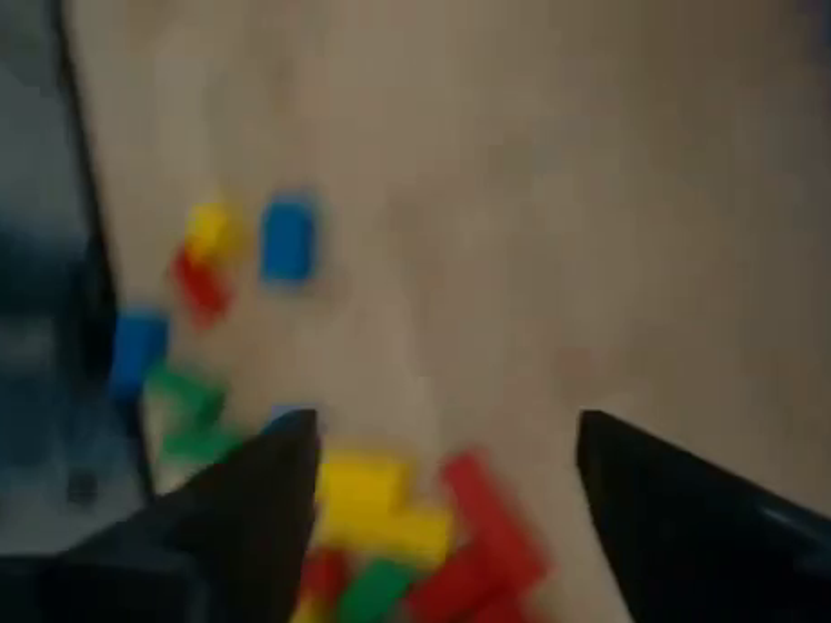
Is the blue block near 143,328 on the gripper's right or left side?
Left
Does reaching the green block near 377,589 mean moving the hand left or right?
Left
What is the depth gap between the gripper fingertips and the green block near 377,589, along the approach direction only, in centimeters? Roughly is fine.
21 cm
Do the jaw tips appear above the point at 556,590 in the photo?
Yep
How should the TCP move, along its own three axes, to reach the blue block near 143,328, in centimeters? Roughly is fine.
Left: 20 cm / down: 11 cm / forward: 33 cm
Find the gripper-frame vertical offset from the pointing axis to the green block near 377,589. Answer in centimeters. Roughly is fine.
Down: 24 cm
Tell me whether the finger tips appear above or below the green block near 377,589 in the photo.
Above
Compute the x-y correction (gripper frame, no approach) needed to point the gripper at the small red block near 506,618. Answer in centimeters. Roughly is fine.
Right: 6 cm / down: 24 cm
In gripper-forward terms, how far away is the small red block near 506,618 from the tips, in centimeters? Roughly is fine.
18 cm
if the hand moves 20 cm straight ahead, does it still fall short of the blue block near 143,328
Yep
